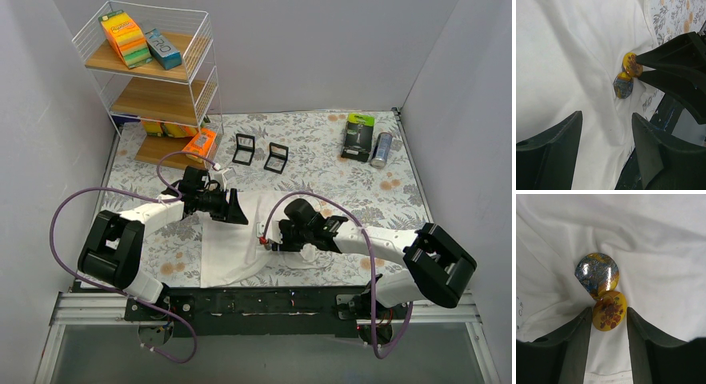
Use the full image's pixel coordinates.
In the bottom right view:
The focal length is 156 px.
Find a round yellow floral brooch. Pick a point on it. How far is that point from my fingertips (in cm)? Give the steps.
Where the fingertips would meet: pixel (609, 310), depth ≈ 14.9 cm
Round yellow floral brooch: pixel (609, 311), depth ≈ 15.2 cm
Ahead = object depth - fingertip depth = 15.2 - 14.9 = 0.3 cm
Right of the fingertips ≈ 0.1 cm
Down from the fingertips ≈ 0.1 cm
Total distance = sqrt(ahead^2 + right^2 + down^2) = sqrt(0.3^2 + 0.1^2 + 0.1^2) = 0.3 cm
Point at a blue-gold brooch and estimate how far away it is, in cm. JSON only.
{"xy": [597, 273], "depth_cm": 14.5}
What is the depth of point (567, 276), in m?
0.147
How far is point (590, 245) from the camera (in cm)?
14.7
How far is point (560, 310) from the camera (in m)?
0.153
